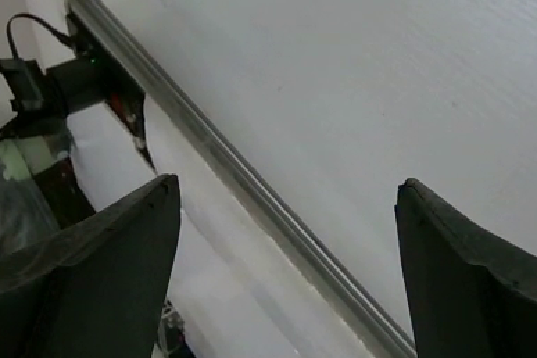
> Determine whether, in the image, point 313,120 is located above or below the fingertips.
above
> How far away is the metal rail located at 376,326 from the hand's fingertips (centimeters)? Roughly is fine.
about 30 centimeters
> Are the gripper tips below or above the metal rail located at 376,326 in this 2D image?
above
